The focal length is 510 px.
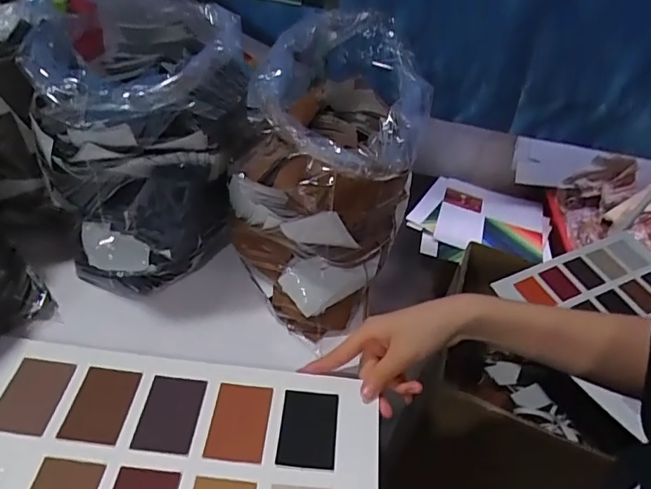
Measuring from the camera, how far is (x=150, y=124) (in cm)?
43.6

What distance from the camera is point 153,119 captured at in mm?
436

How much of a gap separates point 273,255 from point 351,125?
15.5 centimetres

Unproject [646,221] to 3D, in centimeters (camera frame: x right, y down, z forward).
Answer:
(97.1, -6.8, 153.8)

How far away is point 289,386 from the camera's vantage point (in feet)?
1.518

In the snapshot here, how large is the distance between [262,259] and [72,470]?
0.240 m

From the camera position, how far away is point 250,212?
18.82 inches

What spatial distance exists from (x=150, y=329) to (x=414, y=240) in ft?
3.579

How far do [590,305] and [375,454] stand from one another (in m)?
0.671

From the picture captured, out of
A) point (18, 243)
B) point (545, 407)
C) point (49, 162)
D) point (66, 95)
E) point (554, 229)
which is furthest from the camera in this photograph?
point (554, 229)

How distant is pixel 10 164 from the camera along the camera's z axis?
0.520 meters

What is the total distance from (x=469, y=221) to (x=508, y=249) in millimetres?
149

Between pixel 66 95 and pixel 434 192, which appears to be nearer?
pixel 66 95

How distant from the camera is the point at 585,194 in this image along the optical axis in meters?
1.704

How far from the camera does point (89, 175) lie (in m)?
0.455

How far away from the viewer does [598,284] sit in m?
0.954

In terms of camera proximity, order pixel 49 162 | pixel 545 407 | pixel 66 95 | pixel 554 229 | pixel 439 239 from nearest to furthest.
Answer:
pixel 66 95 → pixel 49 162 → pixel 545 407 → pixel 439 239 → pixel 554 229

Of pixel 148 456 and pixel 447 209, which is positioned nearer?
pixel 148 456

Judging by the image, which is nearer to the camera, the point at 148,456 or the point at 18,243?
the point at 148,456

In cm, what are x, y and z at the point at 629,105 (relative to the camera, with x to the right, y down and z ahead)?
(85.0, -38.9, 141.8)

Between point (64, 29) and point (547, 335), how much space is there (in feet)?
1.755

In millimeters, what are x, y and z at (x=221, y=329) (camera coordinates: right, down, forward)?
(-108, 89, 531)

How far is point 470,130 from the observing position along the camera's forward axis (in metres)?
1.697
